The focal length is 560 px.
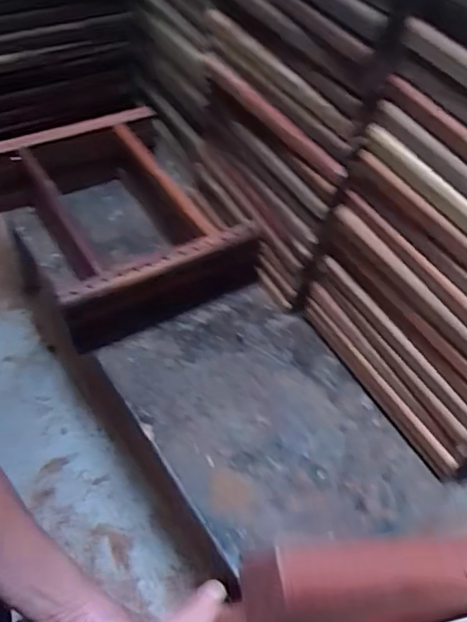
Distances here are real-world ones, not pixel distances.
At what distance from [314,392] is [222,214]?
0.401 m

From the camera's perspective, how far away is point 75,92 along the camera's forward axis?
3.318 feet

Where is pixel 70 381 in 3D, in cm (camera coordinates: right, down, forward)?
(-46.2, 20.1, 159.1)

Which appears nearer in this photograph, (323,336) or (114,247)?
(323,336)

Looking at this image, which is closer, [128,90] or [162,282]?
[162,282]

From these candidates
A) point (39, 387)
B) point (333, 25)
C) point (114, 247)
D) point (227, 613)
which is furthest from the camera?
point (39, 387)

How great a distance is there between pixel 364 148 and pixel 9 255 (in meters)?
1.446

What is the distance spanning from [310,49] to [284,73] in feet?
0.198

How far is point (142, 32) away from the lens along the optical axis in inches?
40.40

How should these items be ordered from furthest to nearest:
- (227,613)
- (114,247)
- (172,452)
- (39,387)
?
1. (39,387)
2. (114,247)
3. (172,452)
4. (227,613)

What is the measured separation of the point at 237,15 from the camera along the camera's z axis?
31.16 inches

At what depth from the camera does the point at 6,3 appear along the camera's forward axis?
2.904 feet

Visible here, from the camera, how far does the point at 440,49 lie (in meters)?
0.565

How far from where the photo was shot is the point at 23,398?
1.585 m

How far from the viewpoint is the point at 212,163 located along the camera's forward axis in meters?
1.025

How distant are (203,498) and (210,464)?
4.7 cm

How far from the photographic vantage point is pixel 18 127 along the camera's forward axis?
99.7 cm

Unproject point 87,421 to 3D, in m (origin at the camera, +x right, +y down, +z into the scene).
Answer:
(-0.403, 0.304, 1.542)

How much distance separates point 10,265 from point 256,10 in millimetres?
1357

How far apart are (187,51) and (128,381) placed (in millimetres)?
553

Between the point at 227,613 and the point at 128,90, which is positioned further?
the point at 128,90

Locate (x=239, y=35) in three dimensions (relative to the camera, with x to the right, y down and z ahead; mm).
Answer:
(8, -381, 795)

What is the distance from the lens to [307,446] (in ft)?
2.591
